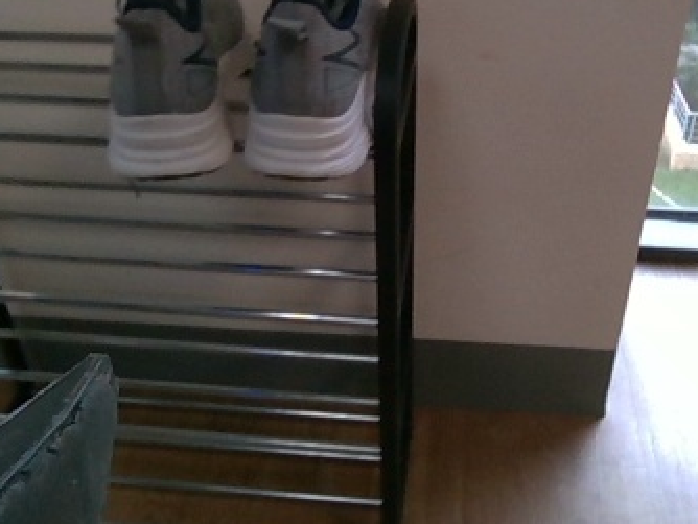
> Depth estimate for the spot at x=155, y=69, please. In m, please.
The spot at x=155, y=69 has a depth from the camera of 0.549 m.
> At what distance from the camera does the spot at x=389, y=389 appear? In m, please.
Relative to the camera, the spot at x=389, y=389 sits at a depth of 0.697 m.
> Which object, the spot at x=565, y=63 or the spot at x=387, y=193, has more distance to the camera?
Of the spot at x=565, y=63 and the spot at x=387, y=193, the one with the larger depth is the spot at x=565, y=63.
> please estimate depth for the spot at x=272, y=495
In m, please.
The distance between the lens and the spot at x=272, y=495 is 0.904 m.
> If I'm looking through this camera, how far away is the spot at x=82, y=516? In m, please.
From the lens, the spot at x=82, y=516 is about 0.094 m away.
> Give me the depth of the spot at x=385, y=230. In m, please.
The camera sees the spot at x=385, y=230 at a depth of 0.579 m.
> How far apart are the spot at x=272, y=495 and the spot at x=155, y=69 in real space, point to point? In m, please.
Going straight from the spot at x=272, y=495 to the spot at x=155, y=69 covers 0.518 m.
